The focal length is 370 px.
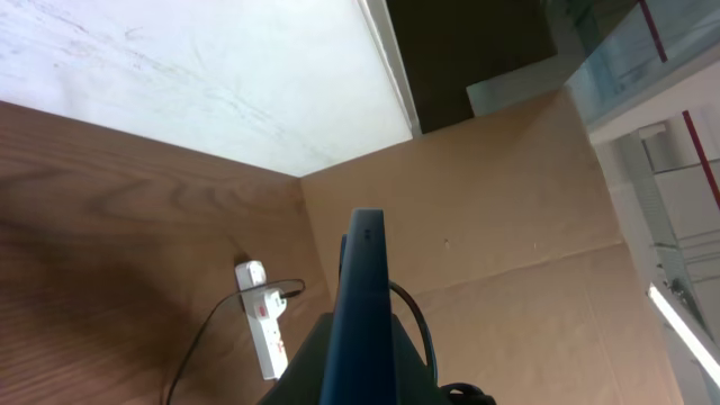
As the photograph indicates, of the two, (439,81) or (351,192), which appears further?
(351,192)

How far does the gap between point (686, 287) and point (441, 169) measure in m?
2.648

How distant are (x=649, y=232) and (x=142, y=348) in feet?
11.197

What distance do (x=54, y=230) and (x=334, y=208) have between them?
724 mm

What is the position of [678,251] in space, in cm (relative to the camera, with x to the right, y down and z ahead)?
(220.1, 33.7, 251.7)

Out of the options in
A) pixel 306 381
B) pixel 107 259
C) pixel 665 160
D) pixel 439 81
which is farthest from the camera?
pixel 665 160

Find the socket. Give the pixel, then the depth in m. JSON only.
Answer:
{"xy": [261, 333], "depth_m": 0.632}

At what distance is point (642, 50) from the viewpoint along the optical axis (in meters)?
2.610

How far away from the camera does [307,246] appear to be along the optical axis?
3.288ft

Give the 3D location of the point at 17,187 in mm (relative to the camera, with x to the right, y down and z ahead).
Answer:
(-330, -15, 345)

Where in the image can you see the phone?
(366, 295)

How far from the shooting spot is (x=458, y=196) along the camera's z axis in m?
0.966

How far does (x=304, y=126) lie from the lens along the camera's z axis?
66.4 cm

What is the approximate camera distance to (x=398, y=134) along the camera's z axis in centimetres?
91.2

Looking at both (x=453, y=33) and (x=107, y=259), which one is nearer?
(x=107, y=259)

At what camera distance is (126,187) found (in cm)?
47.0

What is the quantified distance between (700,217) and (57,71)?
3387mm

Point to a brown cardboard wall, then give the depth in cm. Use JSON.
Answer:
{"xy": [506, 226], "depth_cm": 93.4}

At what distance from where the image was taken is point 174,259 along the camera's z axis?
0.516 meters

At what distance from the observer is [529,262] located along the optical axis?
0.917m
